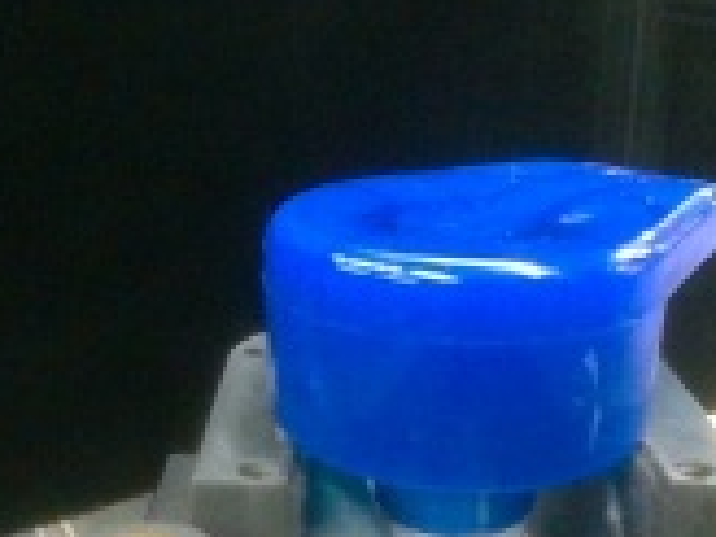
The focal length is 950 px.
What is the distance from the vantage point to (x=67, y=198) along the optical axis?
1.121m

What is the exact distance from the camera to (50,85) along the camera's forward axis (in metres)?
1.072

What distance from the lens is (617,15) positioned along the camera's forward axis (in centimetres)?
135.2

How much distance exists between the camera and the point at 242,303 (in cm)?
128.1

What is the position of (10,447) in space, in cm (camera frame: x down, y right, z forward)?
(22.9, -44.3, 119.1)

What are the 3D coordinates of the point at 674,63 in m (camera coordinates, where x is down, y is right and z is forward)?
(-0.286, 0.444, 1.361)

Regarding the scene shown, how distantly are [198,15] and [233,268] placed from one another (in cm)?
32.3

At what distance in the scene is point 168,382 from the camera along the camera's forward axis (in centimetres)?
126.7

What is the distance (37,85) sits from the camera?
106.6 centimetres

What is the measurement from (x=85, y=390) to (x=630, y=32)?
2.889ft

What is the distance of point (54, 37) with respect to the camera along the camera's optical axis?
1.057 m

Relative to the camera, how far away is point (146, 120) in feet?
3.723

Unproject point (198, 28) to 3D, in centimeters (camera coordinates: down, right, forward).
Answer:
(-27.9, -18.7, 113.0)

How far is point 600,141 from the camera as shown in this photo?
141.4 cm

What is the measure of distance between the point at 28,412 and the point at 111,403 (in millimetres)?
106
